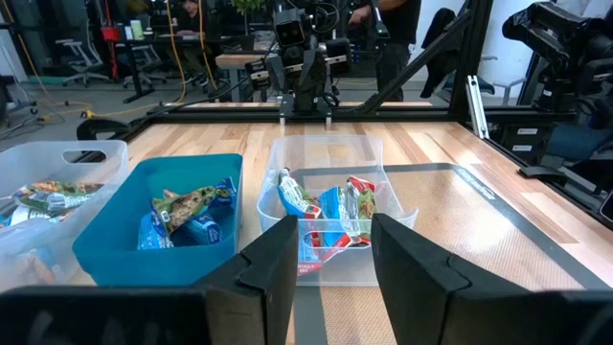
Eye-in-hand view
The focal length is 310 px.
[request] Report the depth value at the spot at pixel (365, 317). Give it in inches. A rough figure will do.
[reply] 10 in
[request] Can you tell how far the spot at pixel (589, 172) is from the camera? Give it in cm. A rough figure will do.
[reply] 146 cm
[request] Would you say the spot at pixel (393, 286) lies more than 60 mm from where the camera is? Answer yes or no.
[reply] yes
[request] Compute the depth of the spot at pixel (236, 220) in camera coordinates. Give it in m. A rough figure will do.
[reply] 0.28 m
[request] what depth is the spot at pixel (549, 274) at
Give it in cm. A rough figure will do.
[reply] 30 cm
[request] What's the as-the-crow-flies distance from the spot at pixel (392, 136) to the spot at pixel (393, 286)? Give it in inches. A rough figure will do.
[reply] 24 in
